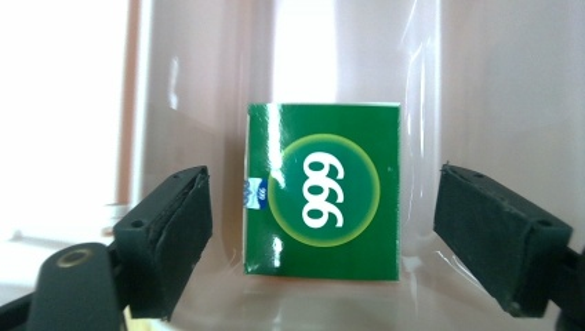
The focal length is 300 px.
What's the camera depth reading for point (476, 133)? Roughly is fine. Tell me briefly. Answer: Looks like 23cm.
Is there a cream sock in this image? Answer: No
